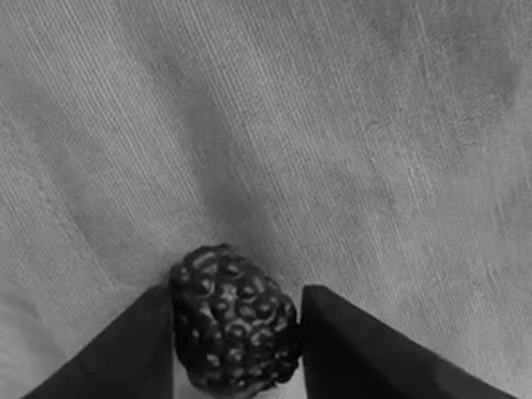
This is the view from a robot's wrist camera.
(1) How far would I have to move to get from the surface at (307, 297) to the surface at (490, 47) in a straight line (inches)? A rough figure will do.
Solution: 2
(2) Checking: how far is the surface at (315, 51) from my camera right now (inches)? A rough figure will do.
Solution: 4
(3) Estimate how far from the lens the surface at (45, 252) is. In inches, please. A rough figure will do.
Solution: 4
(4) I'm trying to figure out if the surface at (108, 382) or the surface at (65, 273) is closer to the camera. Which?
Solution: surface at (108, 382)
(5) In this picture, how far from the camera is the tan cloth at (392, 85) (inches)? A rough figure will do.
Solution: 4
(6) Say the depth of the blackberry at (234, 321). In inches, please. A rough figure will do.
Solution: 4
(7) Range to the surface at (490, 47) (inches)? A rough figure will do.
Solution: 4
